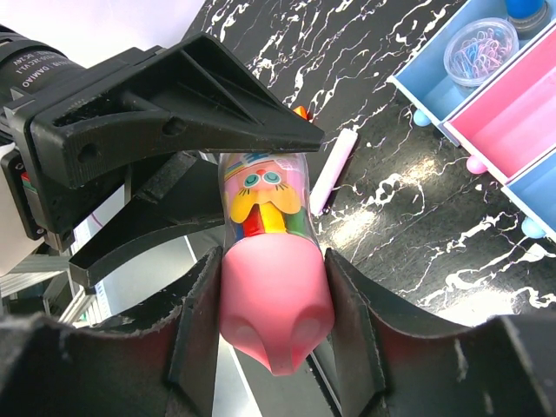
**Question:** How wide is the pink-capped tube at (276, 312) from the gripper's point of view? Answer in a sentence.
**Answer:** Side to side, the width of the pink-capped tube at (276, 312) is about 1.5 inches.

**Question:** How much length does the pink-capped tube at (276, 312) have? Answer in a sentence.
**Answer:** A ruler laid along the pink-capped tube at (276, 312) would read about 3.7 inches.

